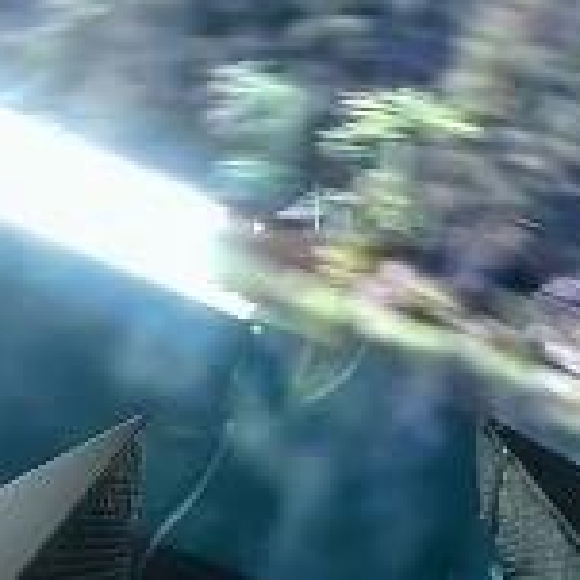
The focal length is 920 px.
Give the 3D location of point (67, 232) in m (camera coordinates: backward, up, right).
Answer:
(-0.366, 0.023, -0.088)

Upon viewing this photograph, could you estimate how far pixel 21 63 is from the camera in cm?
35.6

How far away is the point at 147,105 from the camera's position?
1.171 feet

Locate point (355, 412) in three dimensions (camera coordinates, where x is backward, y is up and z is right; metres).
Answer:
(-0.375, -0.050, 0.027)

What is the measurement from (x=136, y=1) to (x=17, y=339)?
142 millimetres

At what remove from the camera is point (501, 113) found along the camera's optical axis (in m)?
0.35

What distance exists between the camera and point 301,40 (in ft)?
1.15

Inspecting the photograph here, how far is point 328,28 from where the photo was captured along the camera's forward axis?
35.0 centimetres

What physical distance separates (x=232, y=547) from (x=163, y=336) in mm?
94

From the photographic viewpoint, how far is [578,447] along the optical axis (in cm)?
37.5

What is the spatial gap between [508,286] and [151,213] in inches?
5.67

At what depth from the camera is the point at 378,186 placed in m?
0.36

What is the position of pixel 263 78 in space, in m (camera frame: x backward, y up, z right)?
(-0.354, 0.081, -0.010)

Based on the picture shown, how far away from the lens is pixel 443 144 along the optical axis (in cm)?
35.6

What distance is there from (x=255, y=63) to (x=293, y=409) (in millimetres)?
138

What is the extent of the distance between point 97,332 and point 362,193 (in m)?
0.12

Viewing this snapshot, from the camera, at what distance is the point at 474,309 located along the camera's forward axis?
1.203ft

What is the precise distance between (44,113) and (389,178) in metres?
0.14
